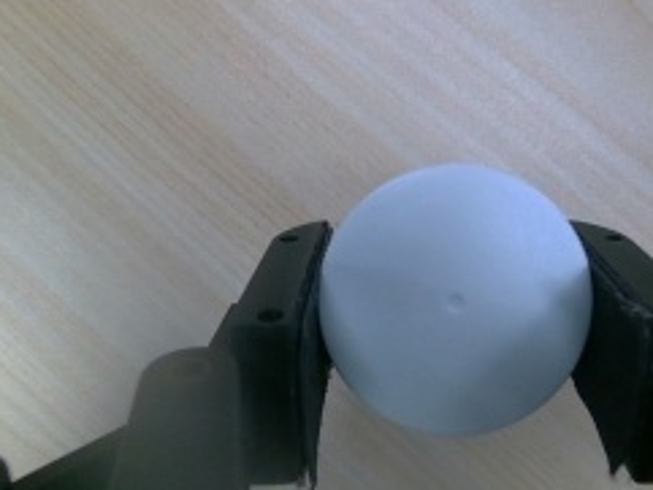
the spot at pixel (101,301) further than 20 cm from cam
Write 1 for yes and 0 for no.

0

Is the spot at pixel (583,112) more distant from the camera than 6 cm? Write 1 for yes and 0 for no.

1

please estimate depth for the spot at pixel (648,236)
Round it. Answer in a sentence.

The distance from the camera to the spot at pixel (648,236) comes out to 13 cm.

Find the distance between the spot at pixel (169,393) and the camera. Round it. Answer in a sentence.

Relative to the camera, the spot at pixel (169,393) sits at a depth of 7 cm.

